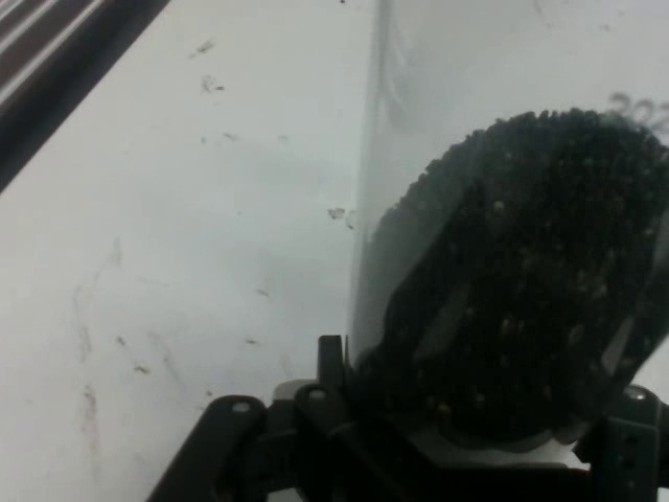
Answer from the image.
the surface at (217, 277) depth (from camera): 25.5 cm
sensor-to-surface at (249, 25) distance: 38.5 cm
the surface at (249, 25) distance from the surface at (217, 277): 19.6 cm
